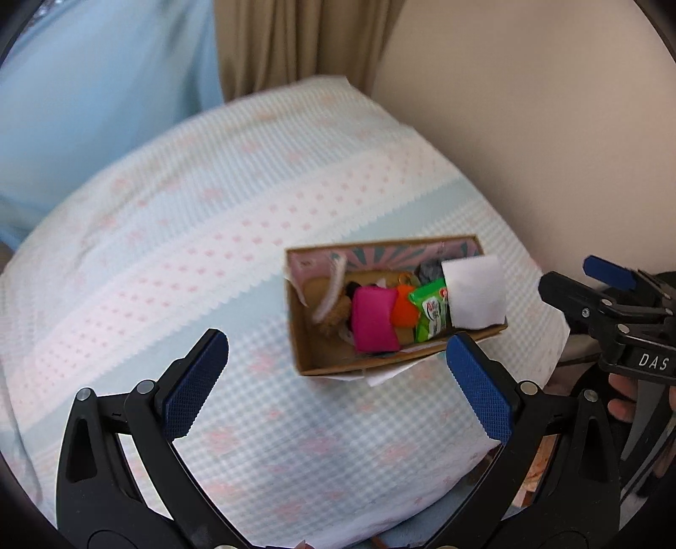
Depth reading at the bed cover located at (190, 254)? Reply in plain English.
It's 442 mm away.
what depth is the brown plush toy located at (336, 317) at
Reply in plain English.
Approximately 394 mm.
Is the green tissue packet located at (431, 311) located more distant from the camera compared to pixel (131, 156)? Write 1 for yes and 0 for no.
0
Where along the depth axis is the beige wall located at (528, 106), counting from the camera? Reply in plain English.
It's roughly 432 mm from the lens.
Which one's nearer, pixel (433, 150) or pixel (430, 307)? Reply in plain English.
Pixel (430, 307), by the look of it.
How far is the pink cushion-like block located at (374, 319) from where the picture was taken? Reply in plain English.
Around 368 mm.
